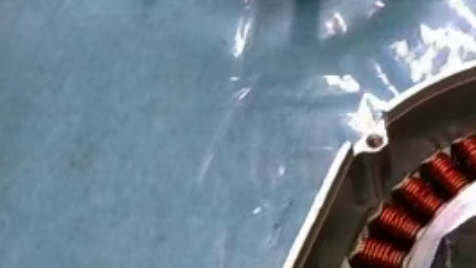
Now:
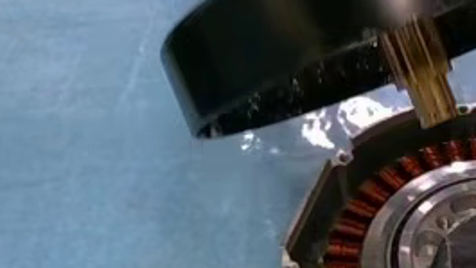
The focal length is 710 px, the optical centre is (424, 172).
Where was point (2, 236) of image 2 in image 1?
out of view
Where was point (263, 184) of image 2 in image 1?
[257, 142]
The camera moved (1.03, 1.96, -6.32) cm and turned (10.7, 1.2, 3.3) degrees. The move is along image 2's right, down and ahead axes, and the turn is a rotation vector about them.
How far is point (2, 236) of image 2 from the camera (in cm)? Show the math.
In image 1: out of view, so can't triangulate
Depth by eye: about 19.9 cm
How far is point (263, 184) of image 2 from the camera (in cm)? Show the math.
In image 1: (257, 142)
Lens distortion: small
Without the rotation = (257, 142) rotated by (-10.7, -1.2, -3.3) degrees = (242, 286)
Shift in y = 286 - 184 = 102 px
Pixels from centre = 286 - 172 = 114 px
Depth = (focal length * move down - pixels from centre * move ahead) / shift = (710 * 1.96 - 114 * (-6.32)) / 102 = (1391.6 - (-720.48)) / 102 = 2112.08 / 102 = 20.7 cm
